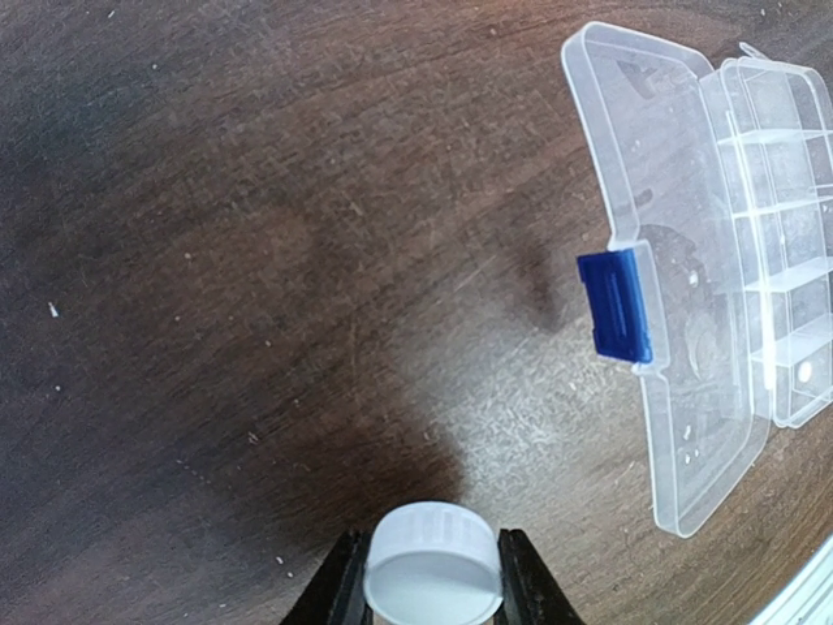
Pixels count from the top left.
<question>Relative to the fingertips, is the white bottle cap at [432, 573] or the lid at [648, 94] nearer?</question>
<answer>white bottle cap</answer>
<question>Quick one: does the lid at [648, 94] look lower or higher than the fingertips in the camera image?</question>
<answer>higher</answer>
